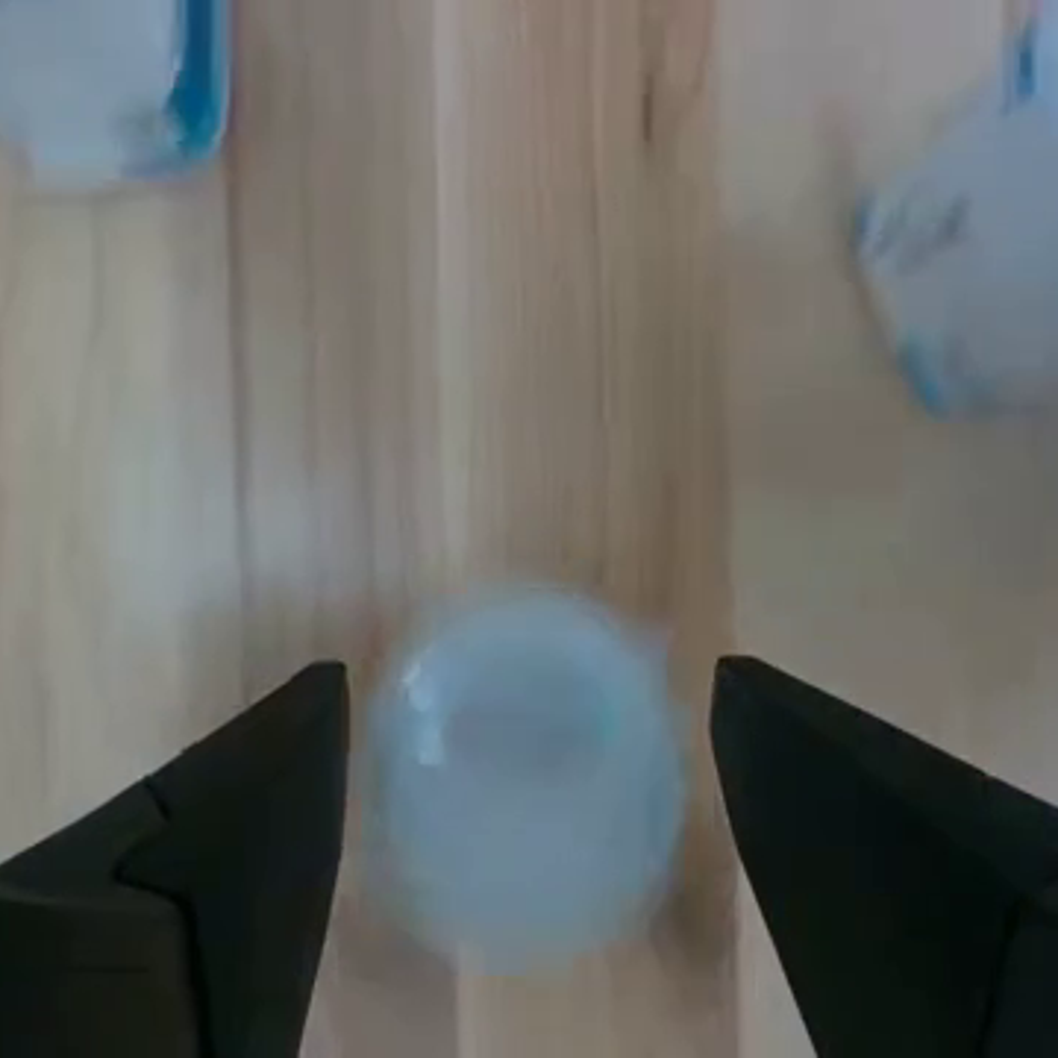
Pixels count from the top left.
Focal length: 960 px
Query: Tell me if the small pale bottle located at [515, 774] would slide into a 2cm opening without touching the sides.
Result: No
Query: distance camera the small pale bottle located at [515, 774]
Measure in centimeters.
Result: About 14.4cm
